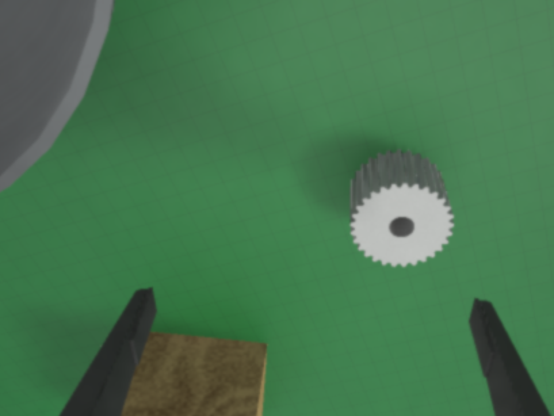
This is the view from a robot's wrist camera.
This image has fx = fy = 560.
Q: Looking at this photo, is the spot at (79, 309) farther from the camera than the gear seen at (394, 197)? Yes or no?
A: Yes.
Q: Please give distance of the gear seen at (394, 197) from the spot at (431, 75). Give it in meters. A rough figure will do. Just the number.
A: 0.04
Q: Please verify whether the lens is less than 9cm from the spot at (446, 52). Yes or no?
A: No.
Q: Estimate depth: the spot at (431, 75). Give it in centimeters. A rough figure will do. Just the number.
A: 17
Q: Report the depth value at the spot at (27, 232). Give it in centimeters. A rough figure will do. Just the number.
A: 22
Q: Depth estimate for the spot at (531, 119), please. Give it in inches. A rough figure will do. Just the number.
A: 7
